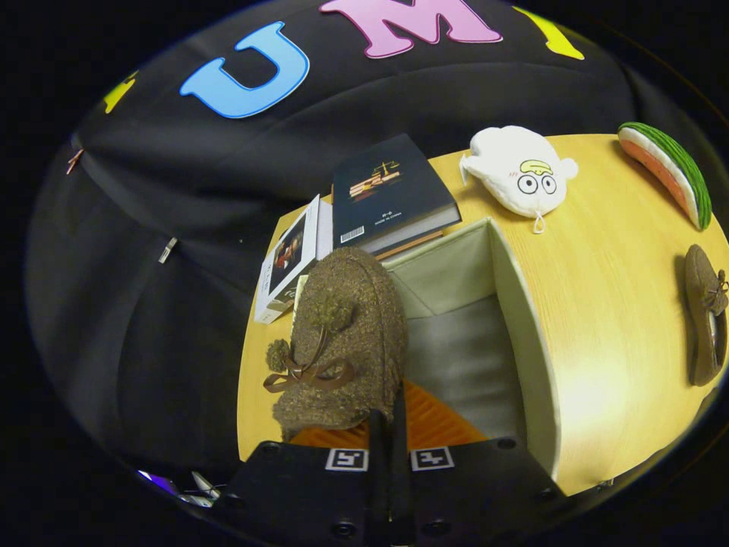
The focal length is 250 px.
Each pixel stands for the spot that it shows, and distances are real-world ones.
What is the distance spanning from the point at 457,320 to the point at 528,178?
9.63 inches

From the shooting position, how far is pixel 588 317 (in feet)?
0.701

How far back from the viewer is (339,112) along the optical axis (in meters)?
0.468

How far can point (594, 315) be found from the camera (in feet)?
0.683

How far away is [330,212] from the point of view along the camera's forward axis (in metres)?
0.425

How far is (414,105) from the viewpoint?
44.9cm

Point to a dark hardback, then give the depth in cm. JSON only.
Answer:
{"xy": [386, 193], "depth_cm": 33.0}

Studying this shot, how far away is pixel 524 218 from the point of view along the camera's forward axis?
0.324m

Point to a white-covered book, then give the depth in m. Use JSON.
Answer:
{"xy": [288, 263], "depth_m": 0.432}

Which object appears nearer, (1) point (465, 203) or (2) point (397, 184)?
(2) point (397, 184)

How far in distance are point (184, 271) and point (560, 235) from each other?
3.422 ft

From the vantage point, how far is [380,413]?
0.316 ft

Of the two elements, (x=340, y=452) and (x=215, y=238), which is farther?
(x=215, y=238)

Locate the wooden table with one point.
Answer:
(611, 304)

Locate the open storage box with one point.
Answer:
[528,334]

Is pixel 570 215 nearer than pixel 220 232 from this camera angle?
Yes

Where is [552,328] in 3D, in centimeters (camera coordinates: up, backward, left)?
(-7.8, -23.9, -23.3)

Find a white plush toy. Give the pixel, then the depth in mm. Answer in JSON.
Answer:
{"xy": [519, 171], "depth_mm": 267}

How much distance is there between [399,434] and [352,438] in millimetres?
19

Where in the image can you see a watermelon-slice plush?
(667, 171)

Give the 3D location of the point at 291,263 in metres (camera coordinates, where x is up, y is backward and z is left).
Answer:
(0.021, -0.420, 0.128)

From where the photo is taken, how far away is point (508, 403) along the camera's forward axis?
8.03 inches

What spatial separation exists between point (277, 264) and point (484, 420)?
0.466 m
